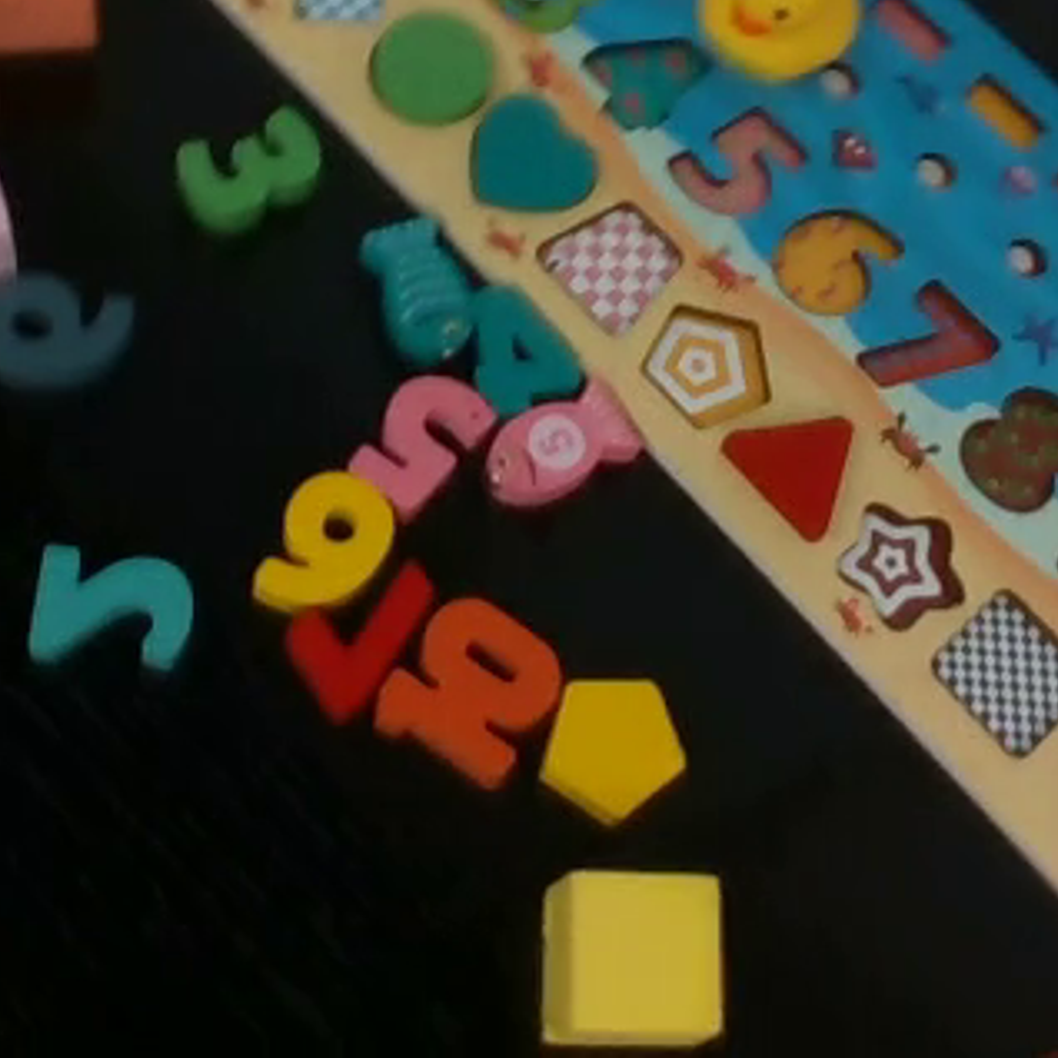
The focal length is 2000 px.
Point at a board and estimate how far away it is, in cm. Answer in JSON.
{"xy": [986, 400], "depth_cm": 59.2}
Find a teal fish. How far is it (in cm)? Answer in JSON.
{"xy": [424, 291], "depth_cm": 56.2}
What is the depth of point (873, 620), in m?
0.554
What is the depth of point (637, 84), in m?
0.616
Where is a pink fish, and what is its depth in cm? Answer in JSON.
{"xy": [550, 444], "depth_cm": 54.9}
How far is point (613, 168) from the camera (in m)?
0.601
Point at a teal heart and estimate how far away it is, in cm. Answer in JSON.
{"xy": [537, 168], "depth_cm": 59.4}
